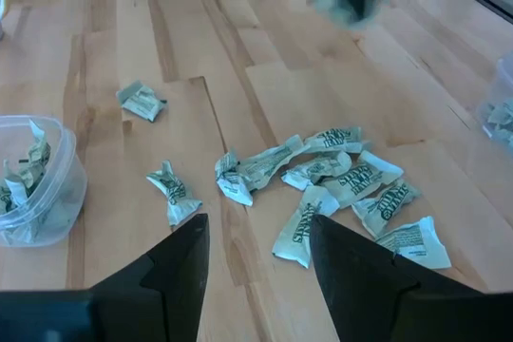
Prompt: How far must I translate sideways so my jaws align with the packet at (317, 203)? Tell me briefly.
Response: 2.0 inches to the right, more or less.

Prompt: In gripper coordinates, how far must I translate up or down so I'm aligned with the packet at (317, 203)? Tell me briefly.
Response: Move the gripper 1.5 inches down.

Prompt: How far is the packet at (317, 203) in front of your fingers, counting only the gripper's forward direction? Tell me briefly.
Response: Around 4.0 inches to go.

